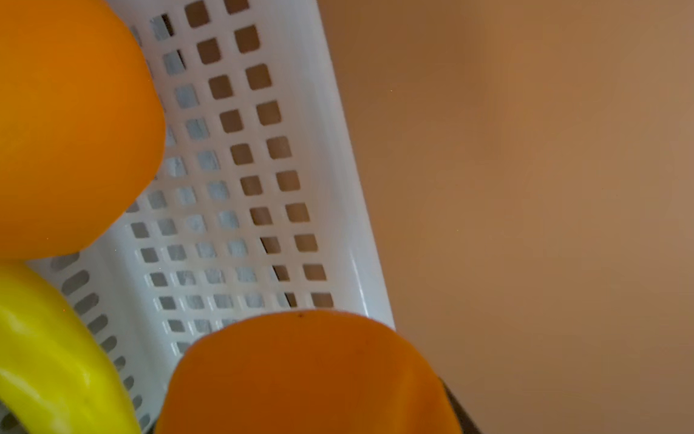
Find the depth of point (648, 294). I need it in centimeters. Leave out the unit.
18.0
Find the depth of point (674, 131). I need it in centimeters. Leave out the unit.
14.4
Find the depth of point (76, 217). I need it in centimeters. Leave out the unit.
9.8
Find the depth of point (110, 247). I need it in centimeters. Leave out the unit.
15.8
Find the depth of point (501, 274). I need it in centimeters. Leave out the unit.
20.7
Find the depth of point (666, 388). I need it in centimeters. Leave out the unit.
20.1
